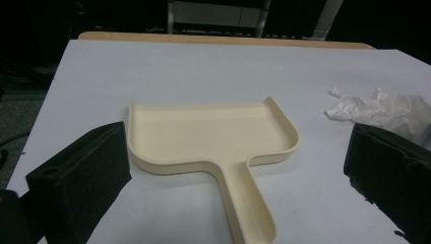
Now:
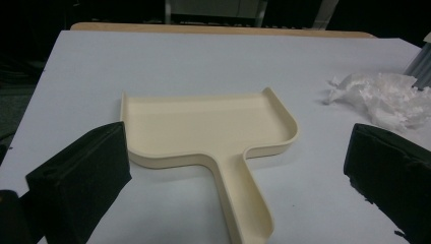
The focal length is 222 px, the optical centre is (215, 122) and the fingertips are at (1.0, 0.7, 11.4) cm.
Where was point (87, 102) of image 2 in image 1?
[96, 109]
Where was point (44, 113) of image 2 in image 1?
[54, 119]
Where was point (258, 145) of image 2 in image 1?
[261, 153]
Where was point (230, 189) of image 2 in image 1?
[234, 194]
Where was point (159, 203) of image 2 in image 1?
[164, 208]
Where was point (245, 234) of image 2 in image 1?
[249, 238]
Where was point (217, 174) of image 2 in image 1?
[221, 180]
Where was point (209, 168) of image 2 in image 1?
[214, 175]
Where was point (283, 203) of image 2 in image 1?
[285, 210]
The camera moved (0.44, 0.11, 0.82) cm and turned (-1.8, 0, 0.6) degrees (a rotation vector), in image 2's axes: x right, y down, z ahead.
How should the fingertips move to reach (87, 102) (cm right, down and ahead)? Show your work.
Same point in image 1: (96, 109)
Lens distortion: small
Corrected for the turn = (96, 109) rotated by (1.8, 0, -0.6) degrees = (96, 103)
Disparity in x = 96 - 87 = 9 px, too small to triangulate
Estimated depth ≈ 23.7 cm
Right of the camera = (x - centre x) * depth / focal length = (87 - 215) * 23.7 / 222 = -13.7 cm
Down from the camera = (y - centre y) * depth / focal length = (102 - 122) * 23.7 / 222 = -2.1 cm
From the fingertips = (right, down, depth) - fingertips = (-13.7, -2.1, 23.7) - (1.0, 0.7, 11.4) = (-14.7, -2.8, 12.3) cm
Between the fingers? no
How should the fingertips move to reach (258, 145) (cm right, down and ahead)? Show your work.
Same point in image 1: (261, 153)
Lens distortion: small
Corrected for the turn = (261, 153) rotated by (1.8, 0, -0.6) degrees = (261, 145)
Disparity in x = 261 - 258 = 3 px, too small to triangulate
Estimated depth ≈ 19.9 cm
Right of the camera = (x - centre x) * depth / focal length = (258 - 215) * 19.9 / 222 = 3.9 cm
Down from the camera = (y - centre y) * depth / focal length = (145 - 122) * 19.9 / 222 = 2.1 cm
From the fingertips = (right, down, depth) - fingertips = (3.9, 2.1, 19.9) - (1.0, 0.7, 11.4) = (2.9, 1.4, 8.5) cm
Between the fingers? no
